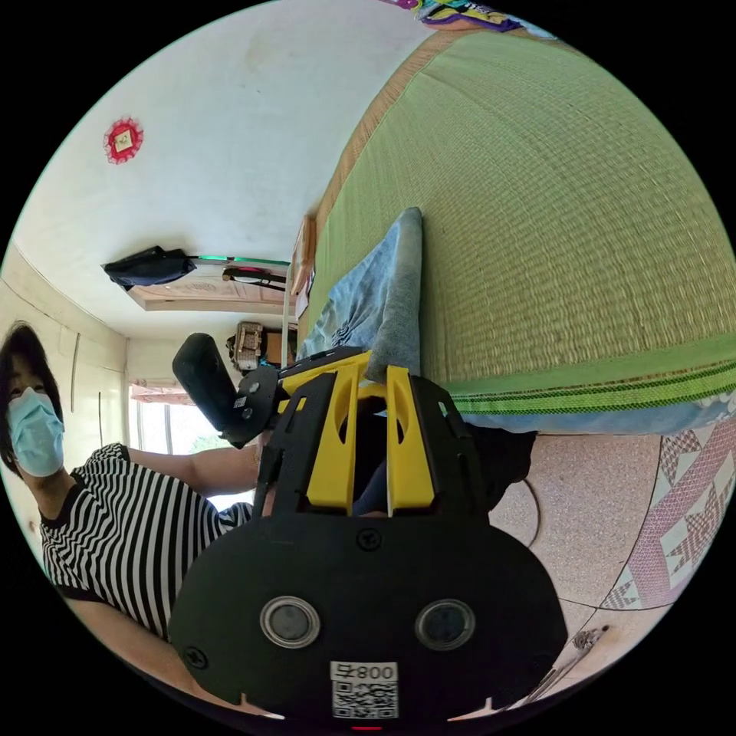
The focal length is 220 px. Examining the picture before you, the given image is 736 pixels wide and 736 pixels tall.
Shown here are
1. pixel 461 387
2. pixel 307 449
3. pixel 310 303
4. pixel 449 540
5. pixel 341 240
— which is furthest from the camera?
pixel 310 303

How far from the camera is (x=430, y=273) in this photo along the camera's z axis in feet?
0.73

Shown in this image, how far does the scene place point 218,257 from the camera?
1.09 m

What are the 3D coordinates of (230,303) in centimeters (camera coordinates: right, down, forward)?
(-145.5, -71.5, 187.0)

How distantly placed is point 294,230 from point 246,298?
115.5 centimetres

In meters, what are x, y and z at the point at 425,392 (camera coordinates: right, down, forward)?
(0.025, 0.009, 0.097)

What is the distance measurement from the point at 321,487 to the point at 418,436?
0.04m

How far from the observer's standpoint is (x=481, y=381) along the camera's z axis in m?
0.17

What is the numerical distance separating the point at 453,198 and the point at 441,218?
1.12 inches

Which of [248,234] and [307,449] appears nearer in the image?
[307,449]

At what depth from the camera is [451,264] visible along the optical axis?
0.638 ft

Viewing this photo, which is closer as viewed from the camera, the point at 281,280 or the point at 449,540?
the point at 449,540

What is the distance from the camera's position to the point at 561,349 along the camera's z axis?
4.21 inches

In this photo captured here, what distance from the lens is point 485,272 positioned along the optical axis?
6.28 inches

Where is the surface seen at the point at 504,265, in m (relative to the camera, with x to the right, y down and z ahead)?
(0.108, -0.087, 0.142)

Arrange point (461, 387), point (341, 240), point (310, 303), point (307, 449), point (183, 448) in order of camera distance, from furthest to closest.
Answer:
point (183, 448)
point (310, 303)
point (341, 240)
point (461, 387)
point (307, 449)

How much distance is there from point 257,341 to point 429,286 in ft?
7.80

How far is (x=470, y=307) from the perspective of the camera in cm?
17.6

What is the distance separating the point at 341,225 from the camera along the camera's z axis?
54.7 centimetres

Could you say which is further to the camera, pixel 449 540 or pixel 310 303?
pixel 310 303

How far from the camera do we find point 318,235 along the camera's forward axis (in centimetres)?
82.7

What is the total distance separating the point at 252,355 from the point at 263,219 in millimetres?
1594

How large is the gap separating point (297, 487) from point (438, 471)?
4.6cm
